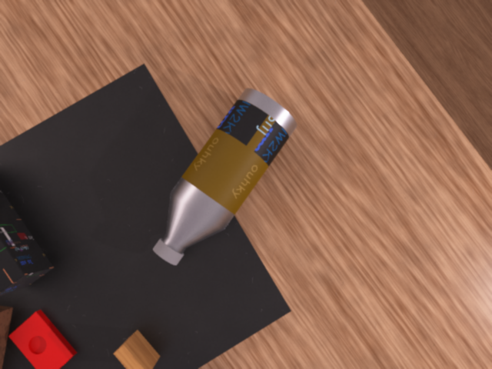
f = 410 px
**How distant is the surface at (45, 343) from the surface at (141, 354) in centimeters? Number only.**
11.6

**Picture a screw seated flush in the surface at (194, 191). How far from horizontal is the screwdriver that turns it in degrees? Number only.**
73

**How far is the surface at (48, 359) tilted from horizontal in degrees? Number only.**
0

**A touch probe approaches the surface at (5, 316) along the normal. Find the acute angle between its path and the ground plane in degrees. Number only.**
0

